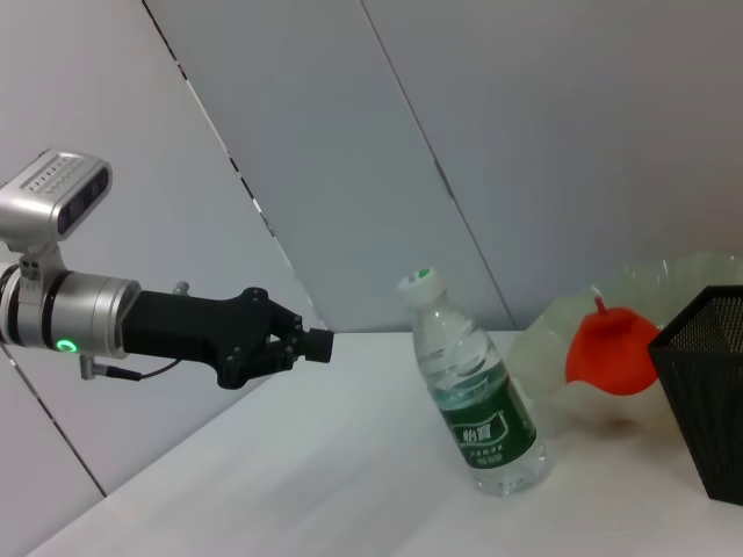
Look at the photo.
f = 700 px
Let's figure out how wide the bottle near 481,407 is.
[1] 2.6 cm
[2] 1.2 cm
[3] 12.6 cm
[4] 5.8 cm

[4] 5.8 cm

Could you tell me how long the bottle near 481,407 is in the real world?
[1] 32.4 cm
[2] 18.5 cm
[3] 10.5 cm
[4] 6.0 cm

[2] 18.5 cm

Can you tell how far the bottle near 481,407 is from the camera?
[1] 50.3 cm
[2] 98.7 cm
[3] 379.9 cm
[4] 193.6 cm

[1] 50.3 cm

